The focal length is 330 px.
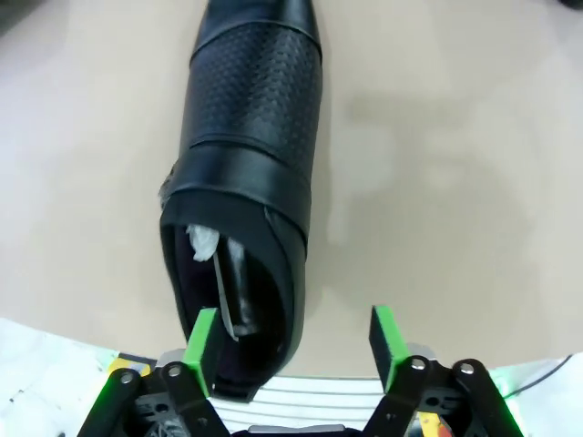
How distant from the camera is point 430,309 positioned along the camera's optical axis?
0.23m

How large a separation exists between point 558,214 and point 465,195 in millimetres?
85

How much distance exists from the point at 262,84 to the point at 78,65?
0.20 metres

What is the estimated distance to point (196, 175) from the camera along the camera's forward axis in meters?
0.14

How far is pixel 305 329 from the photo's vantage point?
254 millimetres

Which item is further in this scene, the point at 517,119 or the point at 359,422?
the point at 359,422

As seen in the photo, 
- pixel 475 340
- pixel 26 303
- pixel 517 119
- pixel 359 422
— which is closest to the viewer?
pixel 517 119

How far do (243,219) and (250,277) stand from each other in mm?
31

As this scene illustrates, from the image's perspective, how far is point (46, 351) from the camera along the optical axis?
0.49 metres

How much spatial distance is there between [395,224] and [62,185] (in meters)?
0.29

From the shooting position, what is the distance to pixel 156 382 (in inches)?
3.66

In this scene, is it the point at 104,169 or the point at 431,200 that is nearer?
the point at 431,200

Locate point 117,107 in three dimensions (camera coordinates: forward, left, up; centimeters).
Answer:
(22.9, 14.0, 9.4)

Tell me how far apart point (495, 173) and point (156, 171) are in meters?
0.25

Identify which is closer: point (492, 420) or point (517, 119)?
point (492, 420)

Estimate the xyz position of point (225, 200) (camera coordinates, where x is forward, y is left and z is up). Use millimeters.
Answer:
(136, 28, 10)

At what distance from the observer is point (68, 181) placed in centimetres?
25.9

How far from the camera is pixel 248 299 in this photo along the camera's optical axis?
0.15 meters

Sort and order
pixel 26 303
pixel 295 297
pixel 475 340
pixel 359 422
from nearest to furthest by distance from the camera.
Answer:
pixel 295 297 < pixel 475 340 < pixel 26 303 < pixel 359 422

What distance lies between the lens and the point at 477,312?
0.738 feet

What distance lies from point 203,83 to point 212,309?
0.378 feet

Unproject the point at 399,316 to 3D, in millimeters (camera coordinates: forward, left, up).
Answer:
(237, -82, -70)

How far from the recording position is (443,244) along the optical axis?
0.707ft
